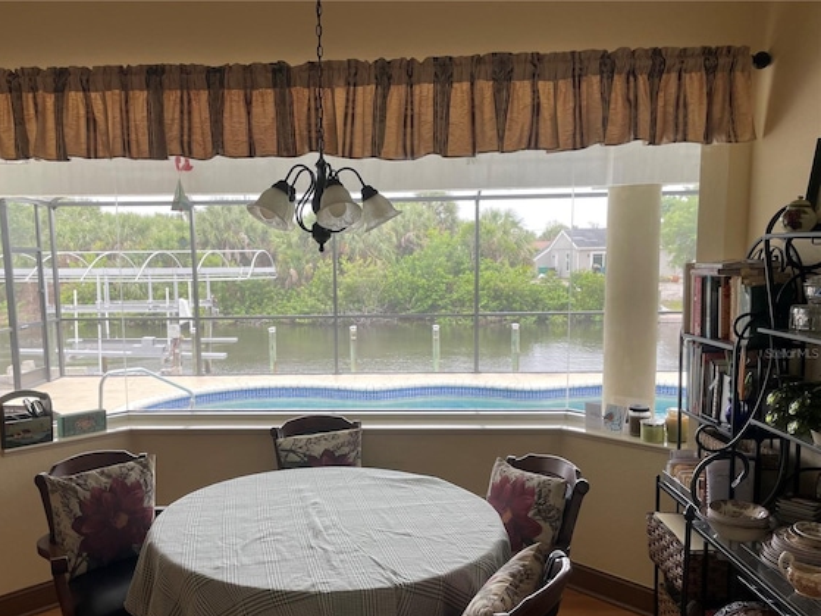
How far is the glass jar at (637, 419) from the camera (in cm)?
300.4
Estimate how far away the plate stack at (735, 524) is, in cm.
208.4
